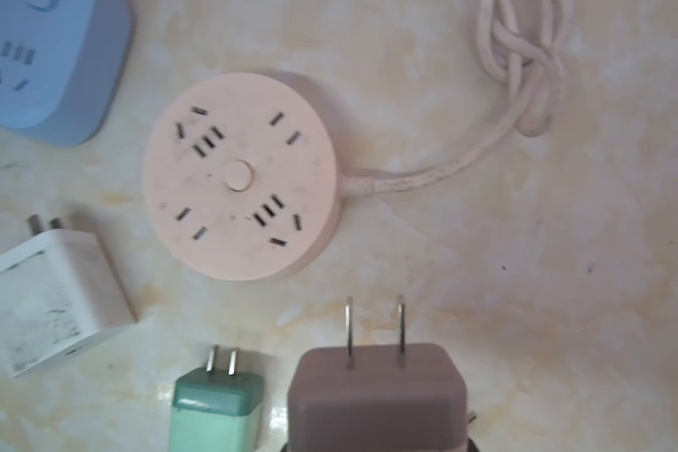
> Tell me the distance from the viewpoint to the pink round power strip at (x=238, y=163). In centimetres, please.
Around 17.3 centimetres
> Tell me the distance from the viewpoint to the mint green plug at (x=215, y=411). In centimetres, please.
Around 17.4 centimetres
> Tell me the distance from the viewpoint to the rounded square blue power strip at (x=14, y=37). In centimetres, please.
Around 17.5 centimetres
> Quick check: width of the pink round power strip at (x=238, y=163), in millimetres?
Around 100 millimetres
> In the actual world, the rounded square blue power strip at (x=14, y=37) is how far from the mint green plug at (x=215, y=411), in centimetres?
Around 20.8 centimetres
